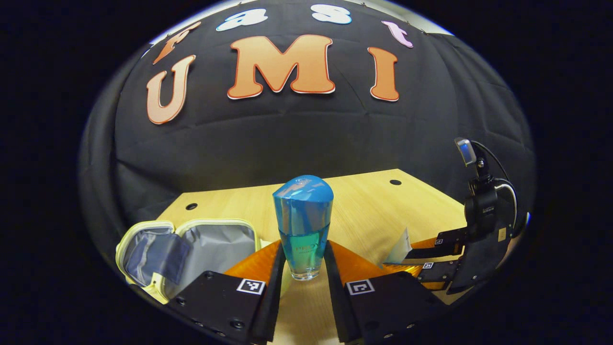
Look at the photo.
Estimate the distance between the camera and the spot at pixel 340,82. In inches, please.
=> 18.1 inches.
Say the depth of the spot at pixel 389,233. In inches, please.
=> 13.1 inches.
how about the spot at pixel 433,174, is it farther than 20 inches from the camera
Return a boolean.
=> True
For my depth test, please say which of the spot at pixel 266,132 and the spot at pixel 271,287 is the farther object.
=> The spot at pixel 266,132.
